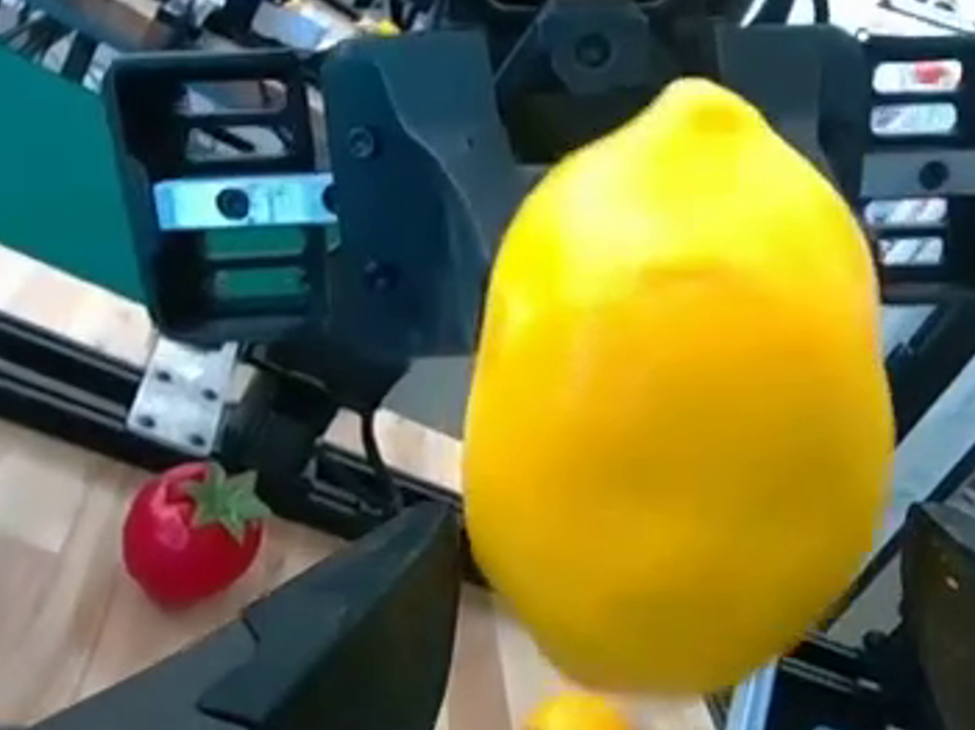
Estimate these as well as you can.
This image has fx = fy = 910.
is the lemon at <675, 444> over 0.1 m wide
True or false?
false
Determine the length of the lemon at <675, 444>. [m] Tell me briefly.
Best guess, 0.070 m.
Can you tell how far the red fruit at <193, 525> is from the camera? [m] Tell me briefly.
Roughly 0.445 m.
